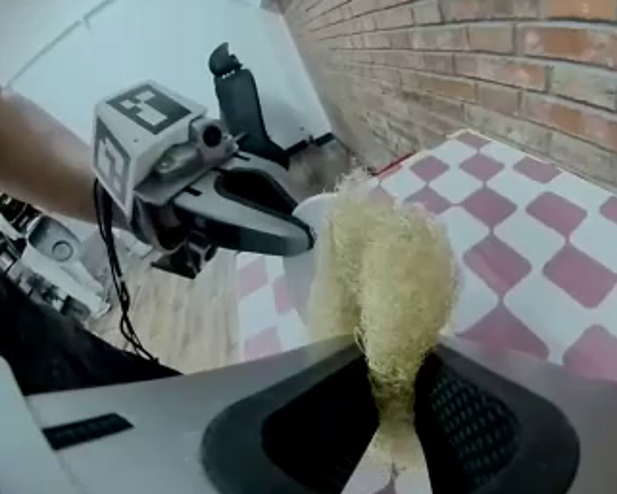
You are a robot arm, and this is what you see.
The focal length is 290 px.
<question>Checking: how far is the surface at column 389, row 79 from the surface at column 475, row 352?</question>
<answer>About 99.4 centimetres</answer>
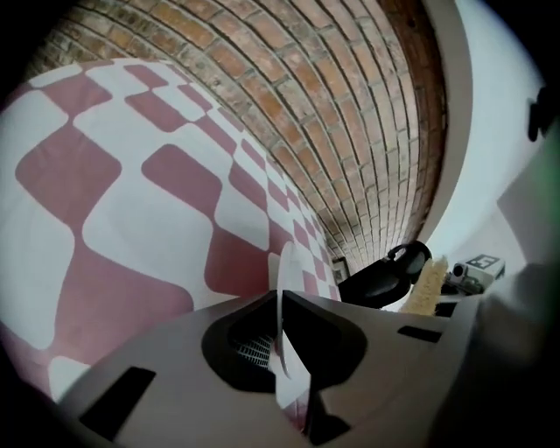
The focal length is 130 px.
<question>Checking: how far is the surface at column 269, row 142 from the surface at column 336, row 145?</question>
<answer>About 21.0 centimetres</answer>
